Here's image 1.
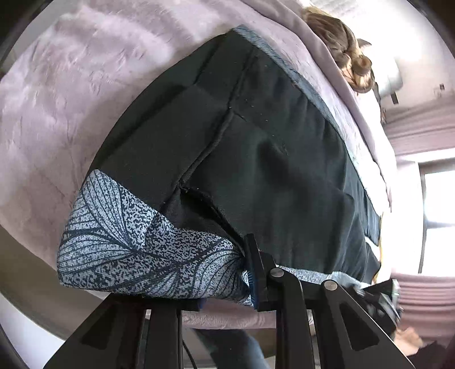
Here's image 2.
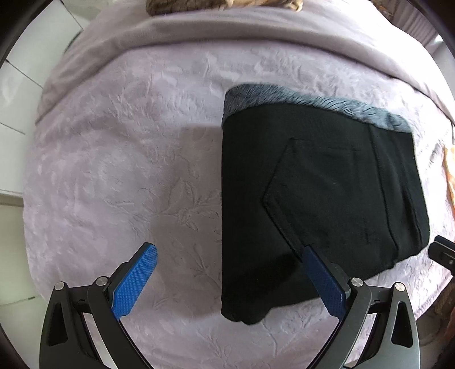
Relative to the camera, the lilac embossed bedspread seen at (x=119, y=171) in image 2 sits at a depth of 0.214 m.
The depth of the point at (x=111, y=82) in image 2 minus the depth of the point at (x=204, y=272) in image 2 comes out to 0.048 m.
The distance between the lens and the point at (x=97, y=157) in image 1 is 0.090 m.
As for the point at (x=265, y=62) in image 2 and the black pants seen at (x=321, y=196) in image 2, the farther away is the point at (x=265, y=62) in image 2.
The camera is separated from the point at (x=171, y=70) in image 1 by 0.126 m.
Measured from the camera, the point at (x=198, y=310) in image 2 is 0.192 m away.
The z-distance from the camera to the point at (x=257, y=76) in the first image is 0.181 m.
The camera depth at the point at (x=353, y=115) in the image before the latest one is 0.432 m.
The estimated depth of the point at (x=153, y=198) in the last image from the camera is 0.210 m.
